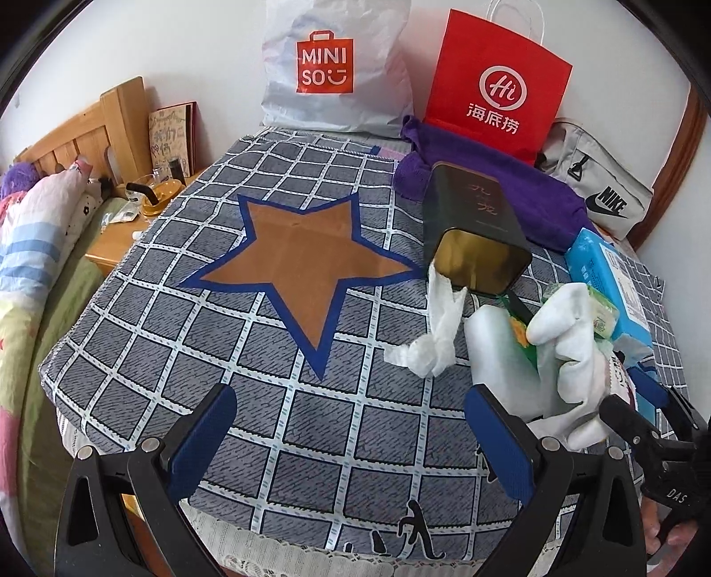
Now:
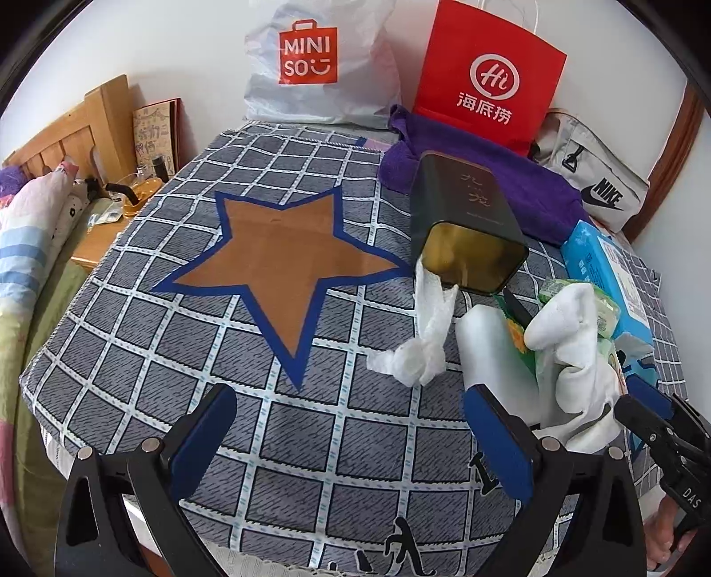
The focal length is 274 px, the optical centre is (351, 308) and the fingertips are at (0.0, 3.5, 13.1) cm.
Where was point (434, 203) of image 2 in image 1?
[446, 211]
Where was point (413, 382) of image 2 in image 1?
[426, 373]
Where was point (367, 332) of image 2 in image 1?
[383, 328]
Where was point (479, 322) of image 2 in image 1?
[486, 321]
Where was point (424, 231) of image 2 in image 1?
[436, 237]
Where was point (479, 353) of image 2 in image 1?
[486, 349]
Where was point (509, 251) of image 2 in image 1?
[514, 256]
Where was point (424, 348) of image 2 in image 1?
[436, 343]
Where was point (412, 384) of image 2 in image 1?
[425, 375]
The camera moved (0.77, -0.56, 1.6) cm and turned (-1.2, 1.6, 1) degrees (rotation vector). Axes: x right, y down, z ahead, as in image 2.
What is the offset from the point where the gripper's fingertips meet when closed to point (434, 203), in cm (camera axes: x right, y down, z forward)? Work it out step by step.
Same point in image 1: (446, 211)
Lens distortion: small
Corrected for the turn = (446, 211) rotated by (1.2, -1.6, -1) degrees = (436, 204)
Disparity in x = 436 - 434 = 2 px, too small to triangulate
Depth ≈ 17.5 cm
Right of the camera ≈ 5.8 cm
Down from the camera ≈ -7.3 cm
From the fingertips = (right, down, depth) - fingertips = (5.8, -7.3, 17.5) - (0.0, 3.5, 13.1) = (5.8, -10.8, 4.4) cm
Would closing now pinch that exact spot? no
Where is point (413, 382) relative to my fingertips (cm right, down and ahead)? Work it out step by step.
Same point in image 1: (426, 373)
Lens distortion: small
Corrected for the turn = (426, 373) rotated by (1.2, -1.6, -1) degrees = (419, 365)
Disparity in y = 365 - 382 = -17 px
Pixels from centre = 365 - 308 = 57 px
Depth = (focal length · move down - pixels from centre · move ahead) / disparity = (274 · (-0.56) - 57 · 1.6) / (-17) = (-153.44 - 91.2) / (-17) = -244.64 / (-17) = 14.4 cm
Right of the camera ≈ 3.4 cm
Down from the camera ≈ 4.1 cm
From the fingertips = (right, down, depth) - fingertips = (3.4, 4.1, 14.4) - (0.0, 3.5, 13.1) = (3.4, 0.6, 1.3) cm
Would closing now pinch that exact spot? maybe
